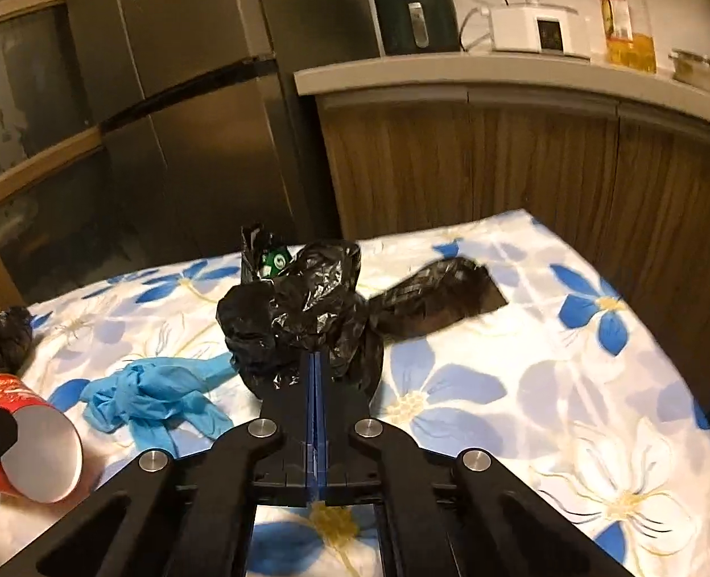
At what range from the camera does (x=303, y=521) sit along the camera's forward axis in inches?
4.66

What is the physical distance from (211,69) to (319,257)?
2.051 feet

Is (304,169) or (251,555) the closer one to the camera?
(251,555)

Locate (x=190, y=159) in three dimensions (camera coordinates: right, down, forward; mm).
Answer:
(-382, -304, 709)

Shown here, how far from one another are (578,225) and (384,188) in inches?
16.69

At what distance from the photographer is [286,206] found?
69.7 cm

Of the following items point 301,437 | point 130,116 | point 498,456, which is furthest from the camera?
point 130,116

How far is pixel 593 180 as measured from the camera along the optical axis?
520 millimetres

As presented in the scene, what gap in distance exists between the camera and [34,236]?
0.731 m

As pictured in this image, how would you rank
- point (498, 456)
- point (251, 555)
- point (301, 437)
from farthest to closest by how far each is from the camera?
point (498, 456) → point (251, 555) → point (301, 437)

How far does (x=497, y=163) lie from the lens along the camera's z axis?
59.2 cm

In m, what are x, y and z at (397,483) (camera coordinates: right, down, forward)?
(0.010, 0.041, 0.065)

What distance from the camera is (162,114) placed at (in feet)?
2.142

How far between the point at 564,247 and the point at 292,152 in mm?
549

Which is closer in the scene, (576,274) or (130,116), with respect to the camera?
(576,274)

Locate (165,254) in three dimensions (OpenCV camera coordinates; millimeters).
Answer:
(-613, -108, 1003)

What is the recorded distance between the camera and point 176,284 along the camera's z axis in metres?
0.297

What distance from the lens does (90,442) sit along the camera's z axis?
14.7 cm

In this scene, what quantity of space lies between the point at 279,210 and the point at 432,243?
0.452 meters

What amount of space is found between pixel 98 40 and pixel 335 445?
110.4cm

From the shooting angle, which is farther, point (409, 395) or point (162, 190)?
point (162, 190)

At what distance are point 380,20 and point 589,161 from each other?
66.5cm

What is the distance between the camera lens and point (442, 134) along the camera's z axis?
1.975 ft
